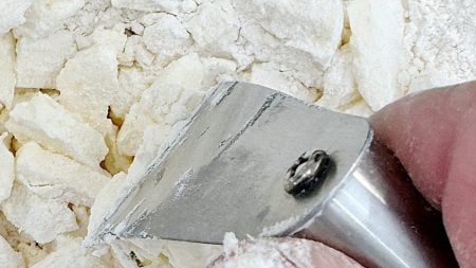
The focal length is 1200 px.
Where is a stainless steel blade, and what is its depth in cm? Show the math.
Pixel: (238, 171)
Opposite edges: (95, 235), (362, 118)
Size in the image = √((362 - 95)² + (235 - 118)²) = 292 px
Physical size ≈ 4.8 cm
Distance = focal length · physical size / size in the image = 1200 · 4.8 / 292 = 19.7 cm
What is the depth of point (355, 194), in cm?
18.3
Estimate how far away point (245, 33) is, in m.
0.241
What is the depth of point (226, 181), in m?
0.196
